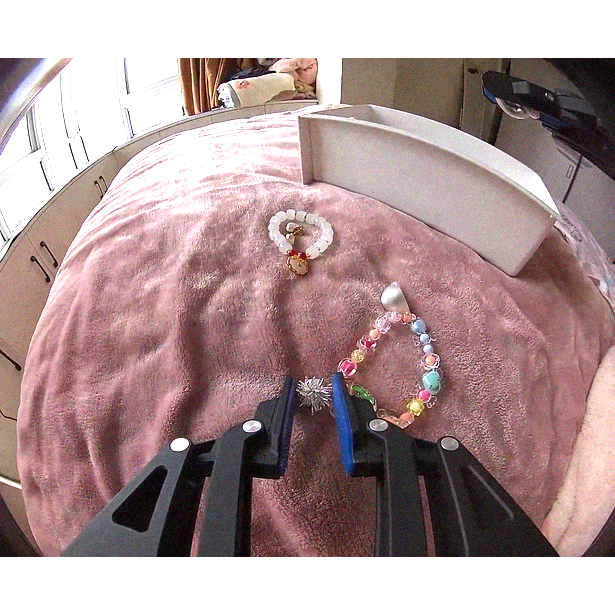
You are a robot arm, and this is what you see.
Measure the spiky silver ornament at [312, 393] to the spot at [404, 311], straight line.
8.5 centimeters
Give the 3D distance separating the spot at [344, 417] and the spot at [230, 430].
4.3 centimeters
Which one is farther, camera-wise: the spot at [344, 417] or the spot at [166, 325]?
the spot at [166, 325]
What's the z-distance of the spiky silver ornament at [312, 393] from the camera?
12.3 centimeters
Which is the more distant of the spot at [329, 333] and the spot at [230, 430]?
the spot at [329, 333]
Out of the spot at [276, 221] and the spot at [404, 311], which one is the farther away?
the spot at [276, 221]
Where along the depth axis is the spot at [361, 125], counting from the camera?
16.8 centimeters
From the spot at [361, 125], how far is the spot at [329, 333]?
20.5 centimeters
